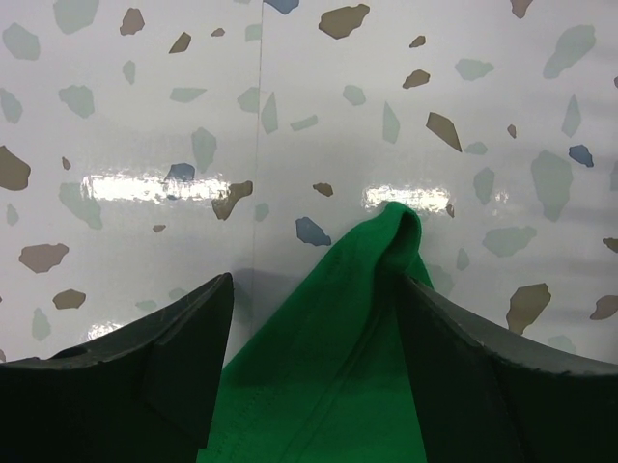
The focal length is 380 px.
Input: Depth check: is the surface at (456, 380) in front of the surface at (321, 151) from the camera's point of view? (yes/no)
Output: yes
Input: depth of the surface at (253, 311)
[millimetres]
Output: approx. 155 mm
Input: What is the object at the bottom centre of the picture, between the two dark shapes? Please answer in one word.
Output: Fabric
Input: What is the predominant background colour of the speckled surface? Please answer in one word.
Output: White
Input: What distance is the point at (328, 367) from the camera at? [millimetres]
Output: approx. 152 mm
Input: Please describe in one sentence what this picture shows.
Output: Two dark gripper fingers are positioned on either side of a folded piece of green fabric, which lies on a glossy white surface with a speckled, terrazzo-like pattern.
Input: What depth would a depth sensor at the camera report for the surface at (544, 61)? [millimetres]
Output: approx. 142 mm
